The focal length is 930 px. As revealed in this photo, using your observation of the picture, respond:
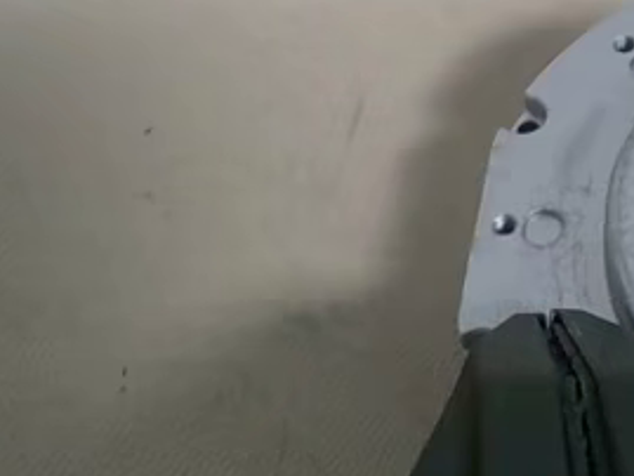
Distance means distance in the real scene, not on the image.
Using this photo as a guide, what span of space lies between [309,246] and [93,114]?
4.2 centimetres

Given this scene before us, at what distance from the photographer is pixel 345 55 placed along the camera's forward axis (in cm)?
15.9

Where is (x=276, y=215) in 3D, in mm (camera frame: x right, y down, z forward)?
(-6, -3, 141)

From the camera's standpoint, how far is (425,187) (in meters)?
0.144

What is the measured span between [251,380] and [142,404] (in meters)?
0.014

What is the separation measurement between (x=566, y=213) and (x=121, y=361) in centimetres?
6.2

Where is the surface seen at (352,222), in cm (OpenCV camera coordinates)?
(0.6, -0.2, 14.0)

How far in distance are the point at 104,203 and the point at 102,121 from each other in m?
0.016

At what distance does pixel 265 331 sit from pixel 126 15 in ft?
0.218

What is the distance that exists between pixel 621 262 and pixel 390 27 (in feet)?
0.247

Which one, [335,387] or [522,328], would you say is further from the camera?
[335,387]

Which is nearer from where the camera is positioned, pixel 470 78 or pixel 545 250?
pixel 545 250

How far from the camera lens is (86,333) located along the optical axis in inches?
5.16

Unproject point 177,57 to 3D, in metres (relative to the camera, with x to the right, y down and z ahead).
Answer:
(-0.022, -0.030, 0.160)

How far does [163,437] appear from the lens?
0.400 ft

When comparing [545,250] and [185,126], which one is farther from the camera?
[185,126]

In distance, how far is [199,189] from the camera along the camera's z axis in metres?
0.144

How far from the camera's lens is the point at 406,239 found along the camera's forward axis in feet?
0.455

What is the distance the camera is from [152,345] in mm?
130

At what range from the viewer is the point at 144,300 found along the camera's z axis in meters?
0.134

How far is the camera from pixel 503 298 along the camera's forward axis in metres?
0.109
